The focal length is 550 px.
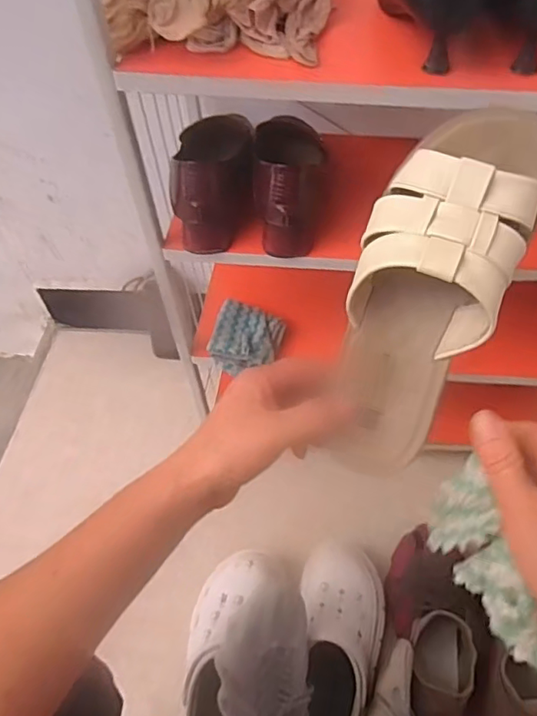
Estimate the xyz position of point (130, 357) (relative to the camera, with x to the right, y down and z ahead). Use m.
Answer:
(-0.248, -0.005, 1.029)

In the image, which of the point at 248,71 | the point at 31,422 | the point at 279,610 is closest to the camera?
the point at 248,71

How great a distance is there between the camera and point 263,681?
2.069 feet

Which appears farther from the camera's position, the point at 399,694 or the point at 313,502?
the point at 313,502

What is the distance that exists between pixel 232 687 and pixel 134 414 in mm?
467

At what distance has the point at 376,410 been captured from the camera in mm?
352

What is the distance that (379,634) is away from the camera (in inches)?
29.35

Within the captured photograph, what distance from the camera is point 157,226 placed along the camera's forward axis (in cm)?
56.5

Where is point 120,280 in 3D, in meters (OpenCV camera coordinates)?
(-0.263, -0.142, 1.001)

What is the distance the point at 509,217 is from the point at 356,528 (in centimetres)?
64.5

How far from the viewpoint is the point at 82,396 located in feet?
3.299

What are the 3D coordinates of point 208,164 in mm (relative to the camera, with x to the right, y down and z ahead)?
(-57, -186, 515)

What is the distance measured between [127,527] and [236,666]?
0.386 meters

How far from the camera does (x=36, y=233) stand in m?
0.935

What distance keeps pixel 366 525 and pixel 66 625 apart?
0.599 meters

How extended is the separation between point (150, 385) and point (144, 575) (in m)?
0.664

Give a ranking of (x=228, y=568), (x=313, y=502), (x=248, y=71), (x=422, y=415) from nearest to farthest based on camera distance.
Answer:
(x=422, y=415) → (x=248, y=71) → (x=228, y=568) → (x=313, y=502)

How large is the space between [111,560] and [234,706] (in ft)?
1.299

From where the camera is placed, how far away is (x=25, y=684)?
1.019 ft

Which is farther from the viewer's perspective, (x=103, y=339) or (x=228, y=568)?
(x=103, y=339)

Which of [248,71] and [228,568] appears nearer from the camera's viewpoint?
[248,71]

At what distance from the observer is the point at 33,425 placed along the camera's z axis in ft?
3.259

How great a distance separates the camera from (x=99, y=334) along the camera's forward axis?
3.521 ft
